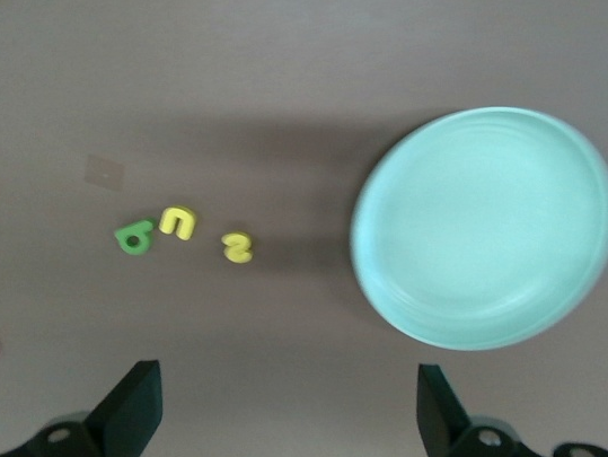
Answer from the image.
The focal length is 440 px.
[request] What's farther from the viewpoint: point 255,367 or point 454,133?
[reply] point 255,367
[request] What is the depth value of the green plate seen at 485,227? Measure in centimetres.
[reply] 34.8 cm
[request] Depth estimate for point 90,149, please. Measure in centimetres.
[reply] 34.0 cm
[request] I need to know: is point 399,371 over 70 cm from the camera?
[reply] no
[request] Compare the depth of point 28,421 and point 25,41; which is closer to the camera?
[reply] point 25,41
